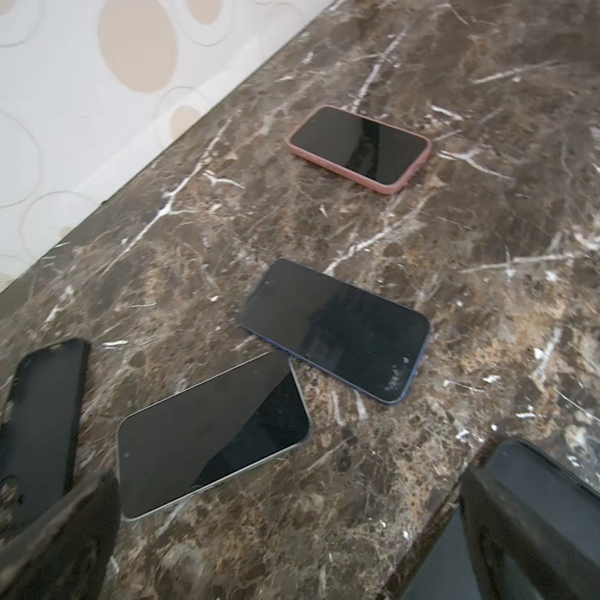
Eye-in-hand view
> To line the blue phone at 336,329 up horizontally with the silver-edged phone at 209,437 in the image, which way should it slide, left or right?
left
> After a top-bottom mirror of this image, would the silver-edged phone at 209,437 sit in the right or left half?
left
